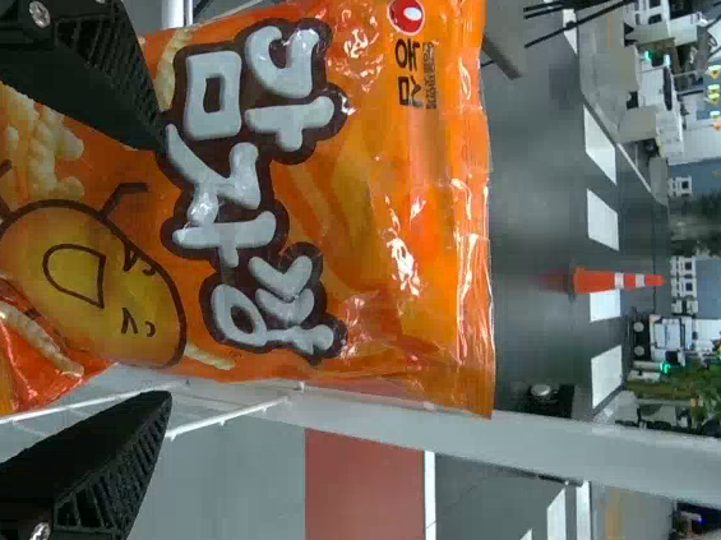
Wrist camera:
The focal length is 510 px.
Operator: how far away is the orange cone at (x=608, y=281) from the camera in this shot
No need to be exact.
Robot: 4458 mm
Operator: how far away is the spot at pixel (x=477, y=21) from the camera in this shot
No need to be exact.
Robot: 192 mm
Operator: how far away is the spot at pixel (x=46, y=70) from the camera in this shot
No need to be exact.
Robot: 119 mm
